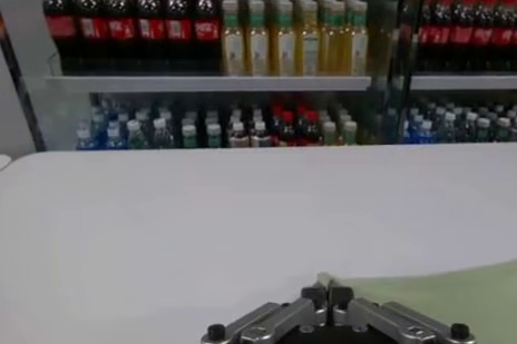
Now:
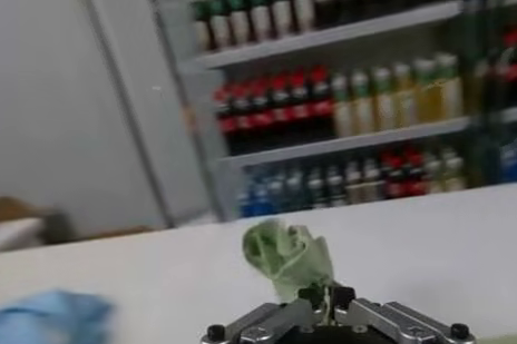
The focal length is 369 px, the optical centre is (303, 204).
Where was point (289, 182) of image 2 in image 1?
[152, 123]
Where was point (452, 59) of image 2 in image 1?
[363, 5]
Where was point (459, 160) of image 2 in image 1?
[355, 125]
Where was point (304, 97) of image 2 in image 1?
[182, 11]
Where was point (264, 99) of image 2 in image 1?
[123, 2]
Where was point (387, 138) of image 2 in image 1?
[281, 86]
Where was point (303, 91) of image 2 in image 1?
[181, 3]
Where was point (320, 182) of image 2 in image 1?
[194, 128]
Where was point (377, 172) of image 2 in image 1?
[265, 125]
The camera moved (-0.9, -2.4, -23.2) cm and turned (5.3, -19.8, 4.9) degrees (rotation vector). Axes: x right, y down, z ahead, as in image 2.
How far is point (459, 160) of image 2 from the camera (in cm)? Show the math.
Same point in image 1: (355, 125)
Lens distortion: small
With the camera's turn undone = (355, 125) rotated by (-5.3, 19.8, -4.9) degrees = (489, 143)
Shift in x = 489 - 459 = 30 px
Pixels from centre = 489 - 303 = 186 px
Depth = (focal length × move right - pixels from centre × move ahead) / shift = (369 × (-0.9) - 186 × (-23.2)) / 30 = (-332.1 - (-4315.2)) / 30 = 3983.1 / 30 = 132.8 cm
